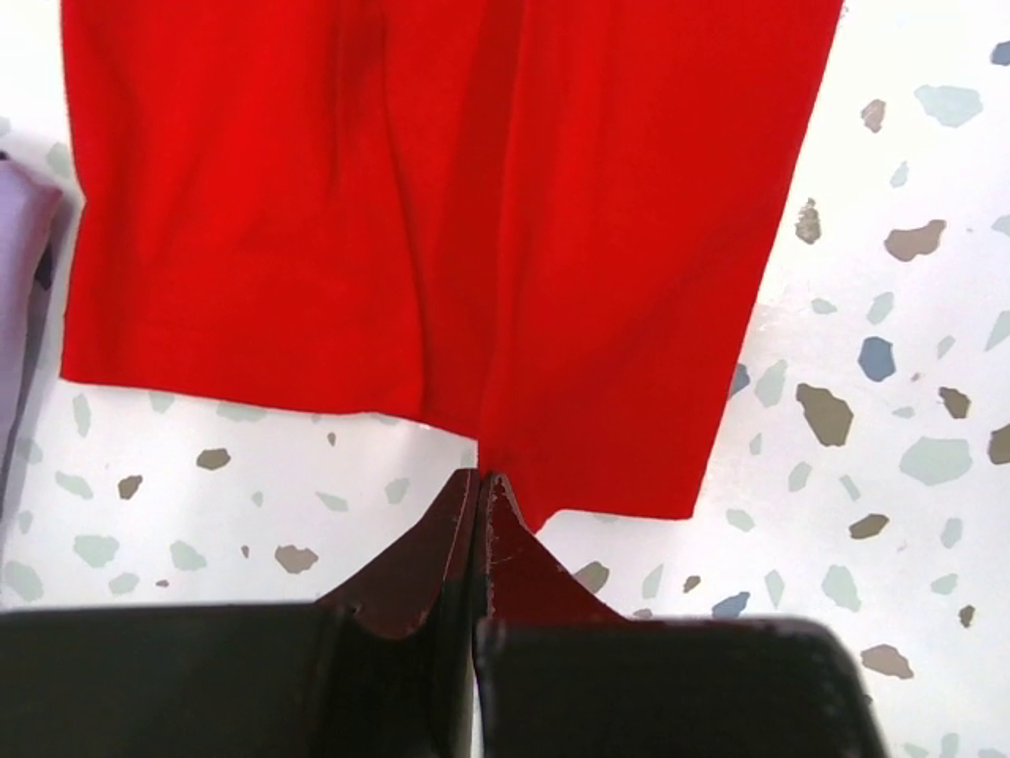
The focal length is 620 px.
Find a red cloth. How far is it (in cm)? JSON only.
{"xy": [485, 220], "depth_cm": 20.6}
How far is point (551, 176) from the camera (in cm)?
19.2
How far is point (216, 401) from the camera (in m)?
0.233
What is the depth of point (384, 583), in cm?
8.1
